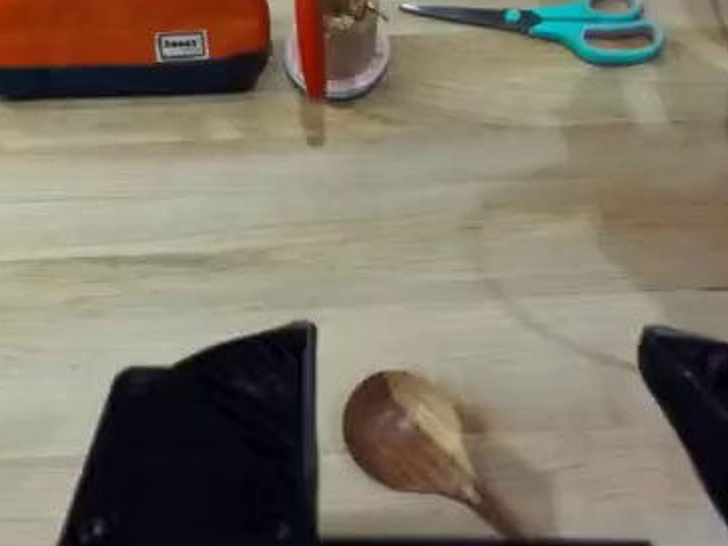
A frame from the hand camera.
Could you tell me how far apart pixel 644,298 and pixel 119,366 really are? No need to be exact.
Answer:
Around 36 cm
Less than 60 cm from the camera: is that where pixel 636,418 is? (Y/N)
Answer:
Y
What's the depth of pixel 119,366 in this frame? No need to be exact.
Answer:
Around 48 cm
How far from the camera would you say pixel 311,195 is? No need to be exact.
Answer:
Around 53 cm
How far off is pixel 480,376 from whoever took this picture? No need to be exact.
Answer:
Around 49 cm
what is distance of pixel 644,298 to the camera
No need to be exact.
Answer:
Around 52 cm
